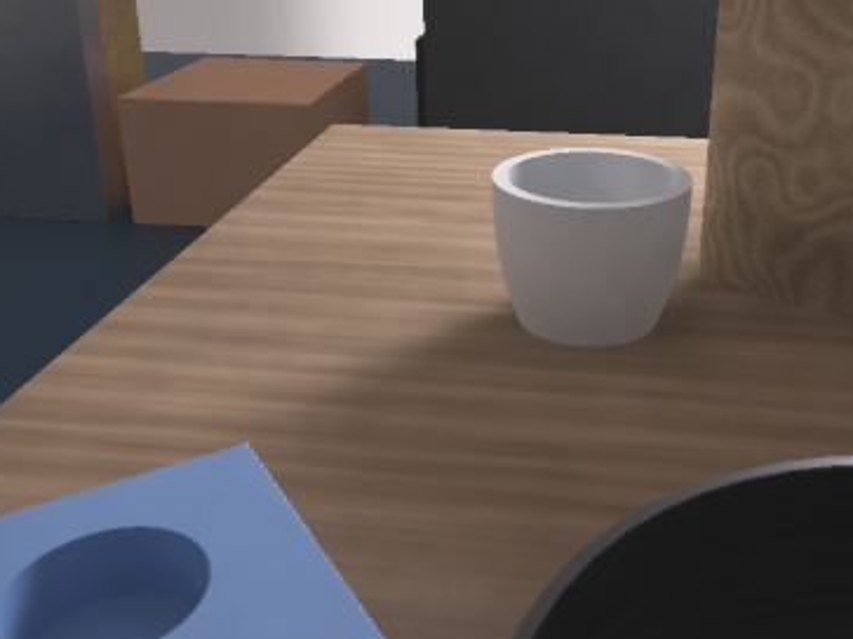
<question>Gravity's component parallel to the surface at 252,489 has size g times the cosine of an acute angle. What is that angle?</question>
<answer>90 degrees.</answer>
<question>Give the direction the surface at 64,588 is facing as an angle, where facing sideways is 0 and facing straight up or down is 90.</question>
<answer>0 degrees.</answer>
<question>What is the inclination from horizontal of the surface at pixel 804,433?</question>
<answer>0 degrees.</answer>
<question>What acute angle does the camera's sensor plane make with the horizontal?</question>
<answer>64 degrees.</answer>
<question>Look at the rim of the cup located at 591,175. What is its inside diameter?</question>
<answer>2 inches.</answer>
